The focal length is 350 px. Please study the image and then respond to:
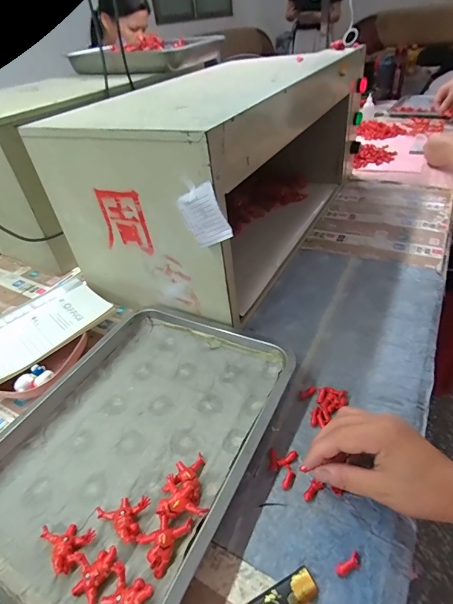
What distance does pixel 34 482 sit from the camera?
1.209ft

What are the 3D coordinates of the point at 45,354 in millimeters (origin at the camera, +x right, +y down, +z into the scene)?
(-244, 70, 473)

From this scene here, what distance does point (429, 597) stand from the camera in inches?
31.24

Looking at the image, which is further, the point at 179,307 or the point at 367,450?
the point at 179,307

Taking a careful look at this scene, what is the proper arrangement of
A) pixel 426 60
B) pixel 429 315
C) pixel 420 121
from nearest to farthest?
1. pixel 429 315
2. pixel 420 121
3. pixel 426 60

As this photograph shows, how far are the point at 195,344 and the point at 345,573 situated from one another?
301 mm

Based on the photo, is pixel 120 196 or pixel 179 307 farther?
pixel 179 307

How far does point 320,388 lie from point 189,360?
175 mm

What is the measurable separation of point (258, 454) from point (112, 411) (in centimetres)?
18.4

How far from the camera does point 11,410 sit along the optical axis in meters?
0.45

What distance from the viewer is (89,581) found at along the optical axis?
288 mm

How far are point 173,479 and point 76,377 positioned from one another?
7.29 inches

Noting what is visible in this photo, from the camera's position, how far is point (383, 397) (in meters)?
0.41

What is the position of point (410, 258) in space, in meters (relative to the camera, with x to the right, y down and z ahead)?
(0.315, -0.074, 0.603)

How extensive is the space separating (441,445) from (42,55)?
6.215 ft

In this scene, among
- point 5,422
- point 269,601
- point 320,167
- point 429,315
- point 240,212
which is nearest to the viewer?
point 269,601

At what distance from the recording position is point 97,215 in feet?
1.58

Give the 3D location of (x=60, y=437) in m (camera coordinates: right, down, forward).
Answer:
(-0.191, 0.156, 0.404)

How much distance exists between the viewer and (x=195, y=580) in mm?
292

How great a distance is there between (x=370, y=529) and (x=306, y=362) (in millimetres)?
193

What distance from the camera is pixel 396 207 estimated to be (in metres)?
0.72

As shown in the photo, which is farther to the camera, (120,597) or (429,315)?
(429,315)

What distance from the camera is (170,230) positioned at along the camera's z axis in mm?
431
